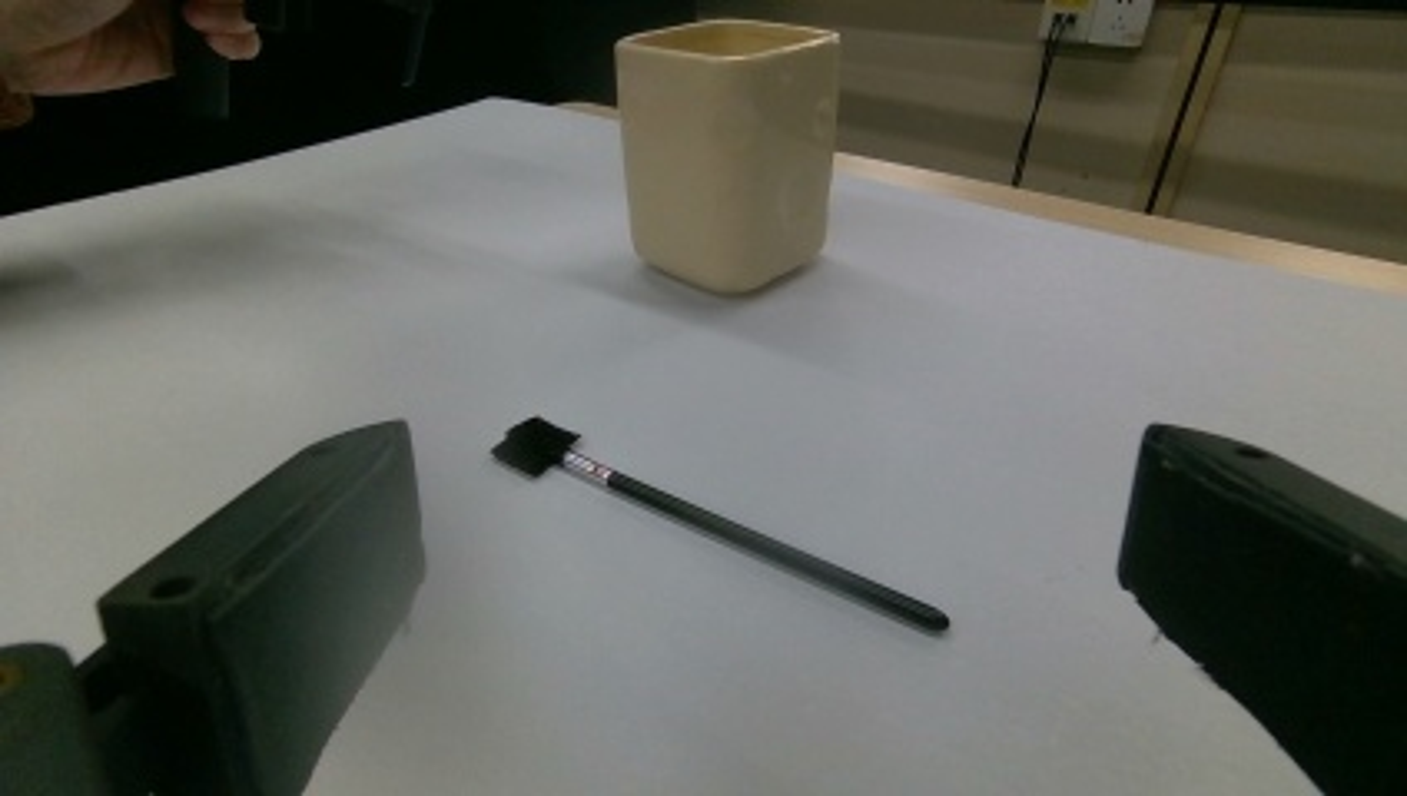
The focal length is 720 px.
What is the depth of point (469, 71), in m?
1.00
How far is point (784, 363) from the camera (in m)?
0.31
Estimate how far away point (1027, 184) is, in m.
1.46
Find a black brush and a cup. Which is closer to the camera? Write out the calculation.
Black brush: pixel (535, 449), depth ≈ 26.1 cm
Cup: pixel (725, 81), depth ≈ 28.9 cm
Compare the depths: 26.1 < 28.9
Closer: black brush
